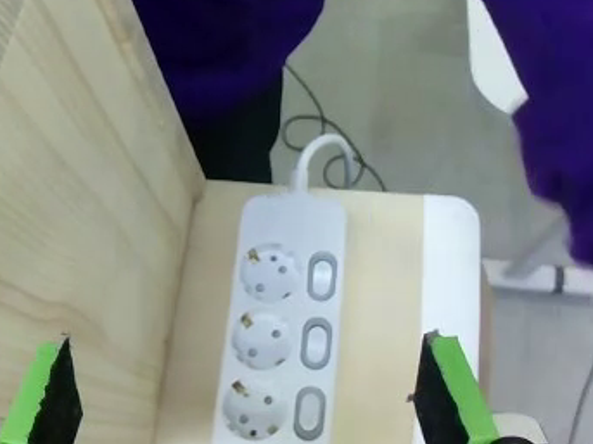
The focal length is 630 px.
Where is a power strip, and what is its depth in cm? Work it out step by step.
Pixel: (274, 408)
Edges: (231, 300), (340, 311)
Apparent size = √((340 − 231)² + (311 − 300)²) = 110 px
Real size ≈ 6.7 cm
Depth = focal length × real size / apparent size = 630 × 6.7 / 110 = 38.4 cm
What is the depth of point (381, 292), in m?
0.41
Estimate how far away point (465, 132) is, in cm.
144.2
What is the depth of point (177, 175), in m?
0.39
